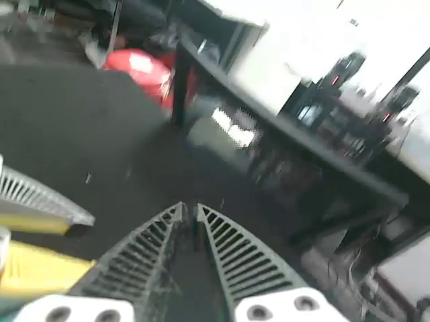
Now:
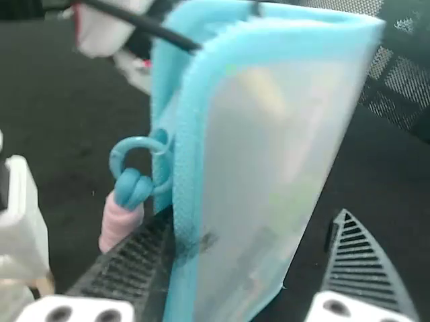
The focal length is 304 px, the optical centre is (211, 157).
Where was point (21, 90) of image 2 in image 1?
out of view
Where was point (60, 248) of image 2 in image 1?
out of view
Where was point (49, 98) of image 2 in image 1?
out of view
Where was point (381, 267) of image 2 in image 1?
on the gripper
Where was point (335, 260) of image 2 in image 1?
on the gripper
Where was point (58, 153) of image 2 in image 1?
out of view
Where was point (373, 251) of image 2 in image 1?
on the gripper
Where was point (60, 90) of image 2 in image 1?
out of view
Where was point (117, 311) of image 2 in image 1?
on the gripper
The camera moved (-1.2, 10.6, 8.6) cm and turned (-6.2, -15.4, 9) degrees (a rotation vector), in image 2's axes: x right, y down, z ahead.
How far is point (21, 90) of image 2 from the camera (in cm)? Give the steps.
Match in image 1: out of view, so can't triangulate
Estimated depth: about 38.6 cm
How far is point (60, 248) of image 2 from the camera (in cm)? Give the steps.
Match in image 1: out of view, so can't triangulate
Estimated depth: about 25.3 cm
